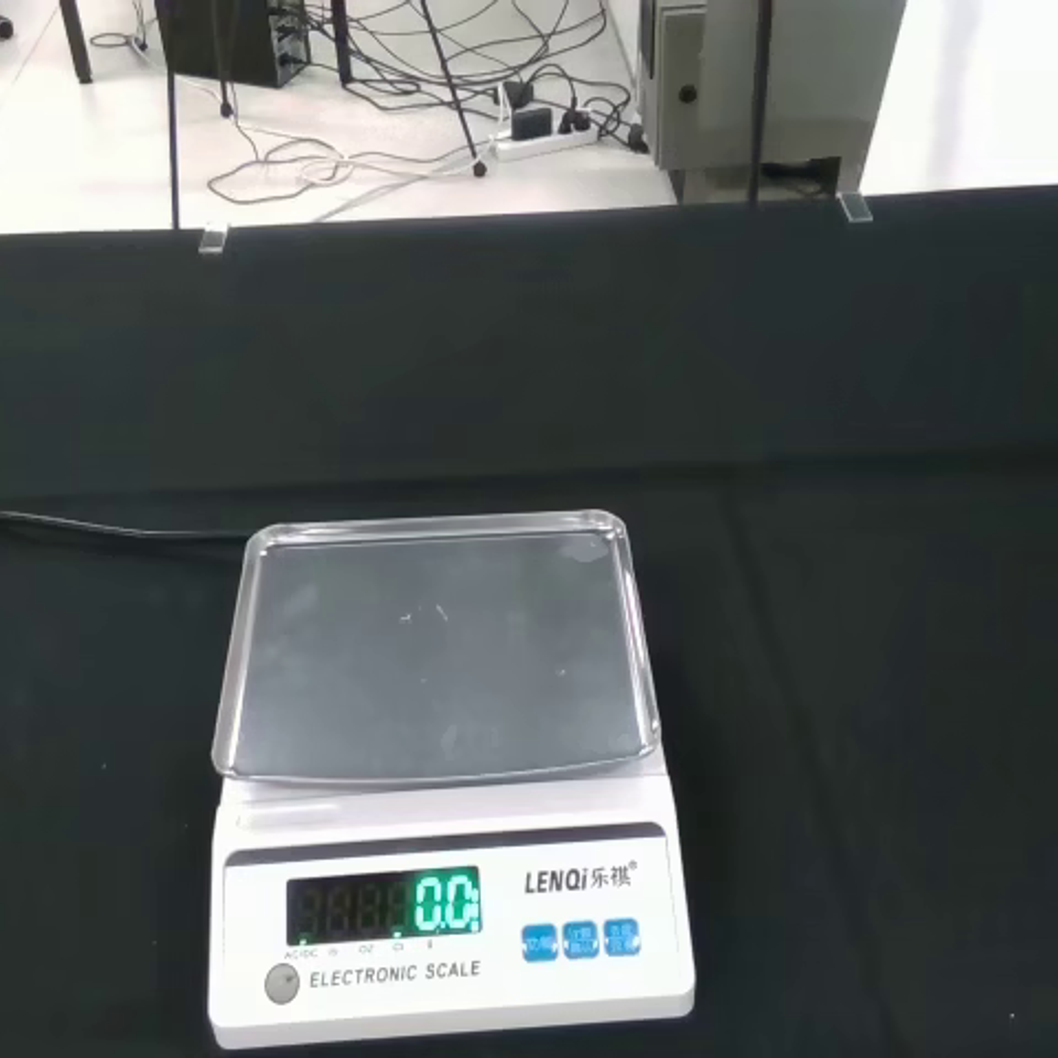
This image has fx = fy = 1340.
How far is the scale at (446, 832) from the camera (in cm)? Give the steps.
Physical size ~ 18.3 cm
Edges: (224, 789), (662, 757)
Size in the image = sqrt((662 - 224)**2 + (789 - 757)**2) = 439 px
Depth = focal length * physical size / size in the image = 1340 * 18.3 / 439 = 55.9 cm
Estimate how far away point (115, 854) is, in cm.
60.1
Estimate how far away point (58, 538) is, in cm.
76.4
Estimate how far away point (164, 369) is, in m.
0.896
